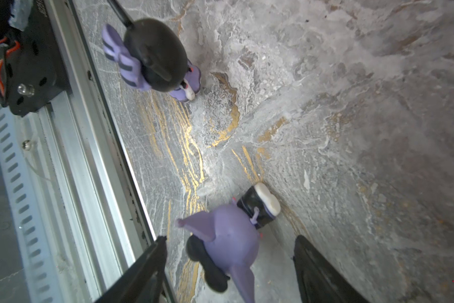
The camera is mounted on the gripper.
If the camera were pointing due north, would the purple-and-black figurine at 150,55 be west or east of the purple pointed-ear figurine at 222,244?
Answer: west
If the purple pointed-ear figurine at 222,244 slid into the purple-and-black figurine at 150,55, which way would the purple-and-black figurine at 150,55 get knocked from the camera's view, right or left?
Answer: left
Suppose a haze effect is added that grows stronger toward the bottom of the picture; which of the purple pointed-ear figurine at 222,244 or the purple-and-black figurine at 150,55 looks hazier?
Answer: the purple pointed-ear figurine
